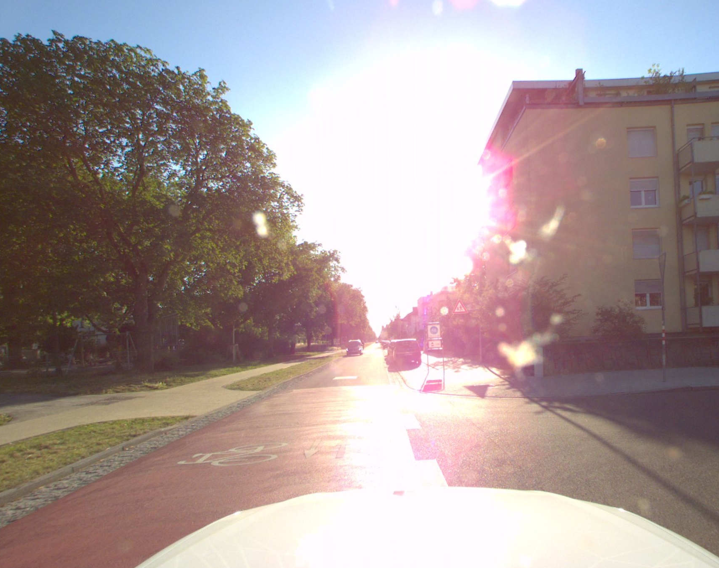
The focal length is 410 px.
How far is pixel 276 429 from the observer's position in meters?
7.23

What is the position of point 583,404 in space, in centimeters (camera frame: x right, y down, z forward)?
(484, 255, 795)

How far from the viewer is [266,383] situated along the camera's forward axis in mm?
17064

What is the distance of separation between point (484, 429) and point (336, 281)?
47.9 m

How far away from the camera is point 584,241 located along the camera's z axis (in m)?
20.7

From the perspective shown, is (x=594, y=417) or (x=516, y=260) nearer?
(x=594, y=417)

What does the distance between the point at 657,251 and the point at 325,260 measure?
129 ft

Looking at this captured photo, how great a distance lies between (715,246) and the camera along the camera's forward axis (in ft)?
63.9

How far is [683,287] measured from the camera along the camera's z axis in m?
19.4

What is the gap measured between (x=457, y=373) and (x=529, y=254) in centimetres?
881

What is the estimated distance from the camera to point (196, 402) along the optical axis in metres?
12.0

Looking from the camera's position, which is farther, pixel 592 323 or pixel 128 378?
pixel 592 323

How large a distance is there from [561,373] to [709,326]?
44.7 ft

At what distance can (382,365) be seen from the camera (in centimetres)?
2666

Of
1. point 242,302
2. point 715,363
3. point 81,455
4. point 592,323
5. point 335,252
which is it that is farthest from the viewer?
point 335,252

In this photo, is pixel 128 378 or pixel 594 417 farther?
pixel 128 378

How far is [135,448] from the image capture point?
22.2 feet

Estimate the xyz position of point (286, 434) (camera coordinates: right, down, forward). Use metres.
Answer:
(-1.17, 2.45, 6.69)

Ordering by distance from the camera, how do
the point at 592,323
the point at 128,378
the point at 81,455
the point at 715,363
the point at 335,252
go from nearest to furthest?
1. the point at 81,455
2. the point at 715,363
3. the point at 128,378
4. the point at 592,323
5. the point at 335,252

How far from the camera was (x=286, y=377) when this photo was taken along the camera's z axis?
1995cm

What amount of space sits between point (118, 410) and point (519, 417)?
9.88 meters

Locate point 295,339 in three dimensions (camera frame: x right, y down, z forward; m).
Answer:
(-7.05, 6.45, 47.93)

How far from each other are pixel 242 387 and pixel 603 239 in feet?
62.5
